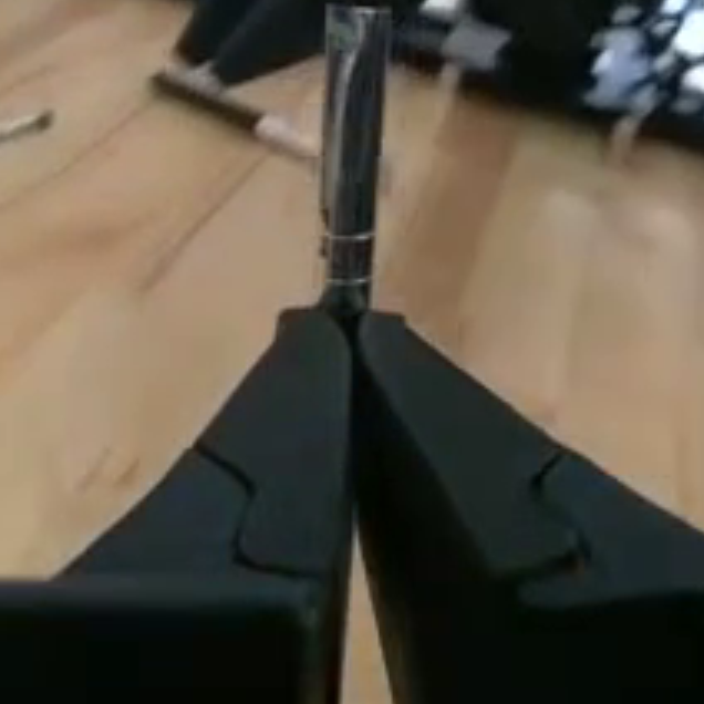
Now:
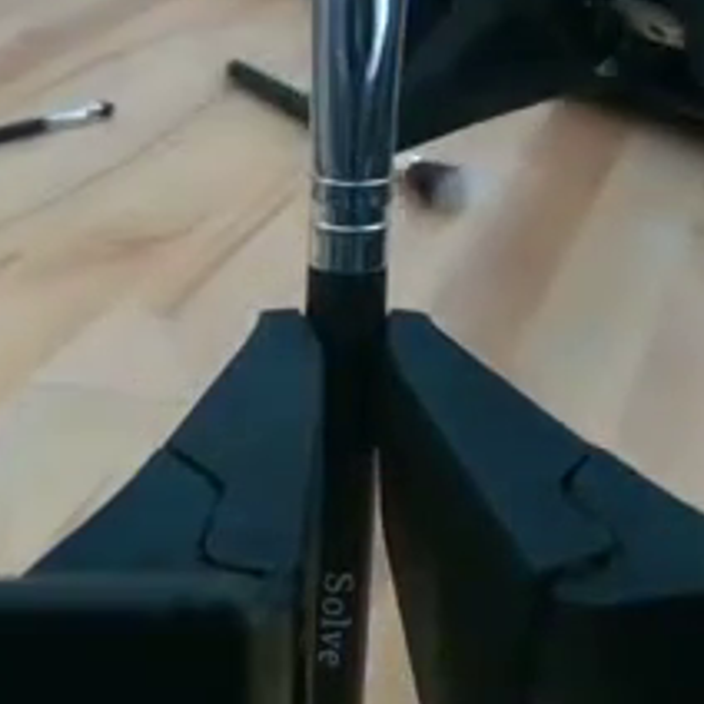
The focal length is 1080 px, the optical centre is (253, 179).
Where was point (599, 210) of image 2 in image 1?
[509, 187]
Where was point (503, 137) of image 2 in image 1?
[415, 130]
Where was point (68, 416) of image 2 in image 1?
[64, 390]
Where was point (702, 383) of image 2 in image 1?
[625, 324]
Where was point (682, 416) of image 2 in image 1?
[614, 352]
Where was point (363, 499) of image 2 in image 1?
on the gripper
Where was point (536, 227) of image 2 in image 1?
[457, 204]
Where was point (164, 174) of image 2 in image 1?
[110, 175]
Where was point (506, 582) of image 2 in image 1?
on the gripper
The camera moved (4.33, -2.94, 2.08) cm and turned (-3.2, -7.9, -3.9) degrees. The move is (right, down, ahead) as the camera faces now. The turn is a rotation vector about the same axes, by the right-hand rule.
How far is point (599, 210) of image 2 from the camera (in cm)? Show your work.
Same point in image 1: (509, 187)
Lens distortion: small
Without the rotation = (509, 187) rotated by (3.2, 7.9, 3.9) degrees = (674, 149)
Parallax in x = 674 − 599 = 75 px
Pixels from centre = 674 − 253 = 421 px
Depth = (focal length × move right − pixels from centre × move ahead) / parallax = (1080 × 4.33 − 421 × 2.08) / 75 = (4676.4 − 875.68) / 75 = 3800.72 / 75 = 50.7 cm
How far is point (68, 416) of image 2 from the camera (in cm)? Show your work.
Same point in image 1: (64, 390)
Lens distortion: small
Without the rotation = (64, 390) rotated by (3.2, 7.9, 3.9) degrees = (204, 317)
Parallax in x = 204 − 68 = 136 px
Pixels from centre = 204 − 253 = -49 px
Depth = (focal length × move right − pixels from centre × move ahead) / parallax = (1080 × 4.33 − (-49) × 2.08) / 136 = (4676.4 − (-101.92)) / 136 = 4778.32 / 136 = 35.1 cm
